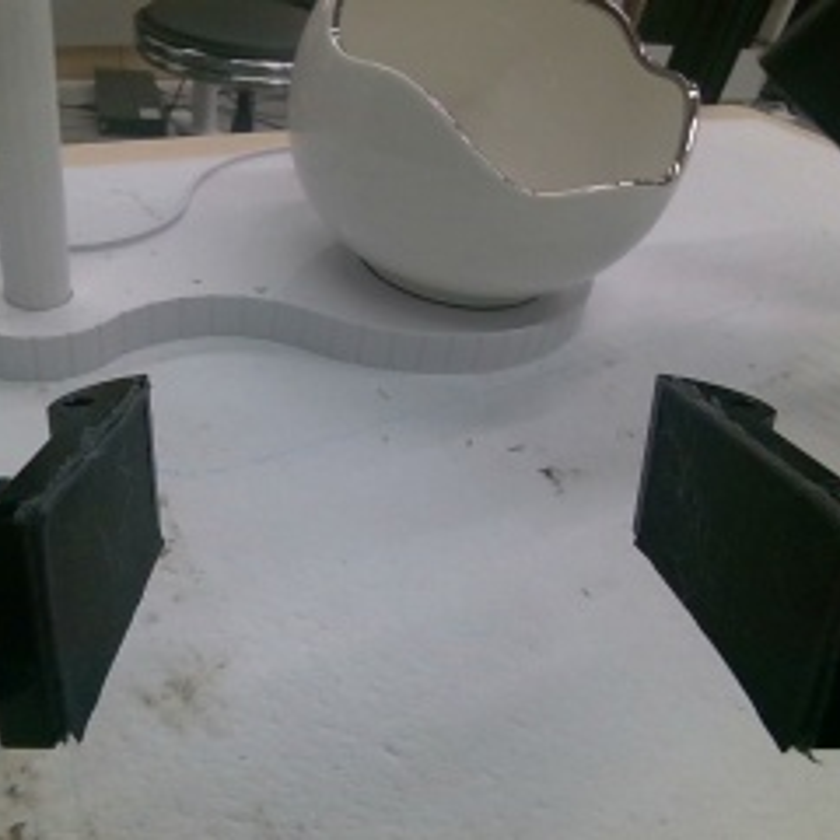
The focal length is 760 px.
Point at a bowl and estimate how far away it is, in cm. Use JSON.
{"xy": [495, 127], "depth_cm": 32.2}
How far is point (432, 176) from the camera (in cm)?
22.0
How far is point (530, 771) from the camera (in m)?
0.16
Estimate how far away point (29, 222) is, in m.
0.22
